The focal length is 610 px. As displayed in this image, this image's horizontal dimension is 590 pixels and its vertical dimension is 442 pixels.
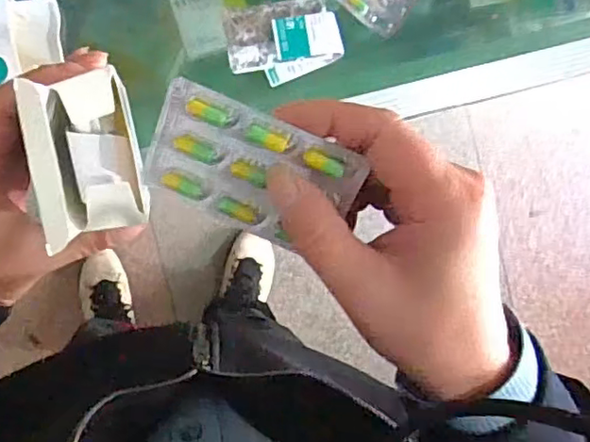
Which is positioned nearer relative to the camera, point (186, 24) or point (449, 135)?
point (186, 24)

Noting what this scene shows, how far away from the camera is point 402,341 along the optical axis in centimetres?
25.0

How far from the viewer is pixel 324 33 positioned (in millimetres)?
515

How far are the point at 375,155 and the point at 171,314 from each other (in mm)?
1181

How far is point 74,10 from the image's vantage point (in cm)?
85.1

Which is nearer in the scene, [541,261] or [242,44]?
[242,44]

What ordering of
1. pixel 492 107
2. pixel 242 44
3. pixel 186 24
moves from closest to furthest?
pixel 242 44
pixel 186 24
pixel 492 107

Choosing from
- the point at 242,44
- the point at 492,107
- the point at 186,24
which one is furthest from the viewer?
the point at 492,107

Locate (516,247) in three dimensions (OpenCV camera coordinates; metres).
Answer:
(0.516, 0.056, 1.516)

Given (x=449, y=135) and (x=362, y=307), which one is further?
(x=449, y=135)

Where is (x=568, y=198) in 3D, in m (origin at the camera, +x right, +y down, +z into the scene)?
(0.647, -0.061, 1.544)

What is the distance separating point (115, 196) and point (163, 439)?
129 millimetres

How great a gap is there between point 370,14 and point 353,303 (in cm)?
37.1

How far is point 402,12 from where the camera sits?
1.788 feet

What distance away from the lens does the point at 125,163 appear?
11.65 inches

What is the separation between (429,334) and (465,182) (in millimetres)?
62

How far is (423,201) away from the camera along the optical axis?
240 millimetres

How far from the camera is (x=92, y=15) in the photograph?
85.9cm

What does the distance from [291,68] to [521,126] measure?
3.406 ft

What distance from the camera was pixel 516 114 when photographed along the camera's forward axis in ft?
4.64

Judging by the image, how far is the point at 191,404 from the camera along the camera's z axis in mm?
344

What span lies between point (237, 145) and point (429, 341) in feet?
0.37

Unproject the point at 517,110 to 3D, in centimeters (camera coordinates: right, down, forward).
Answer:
(49.1, -25.2, 141.1)
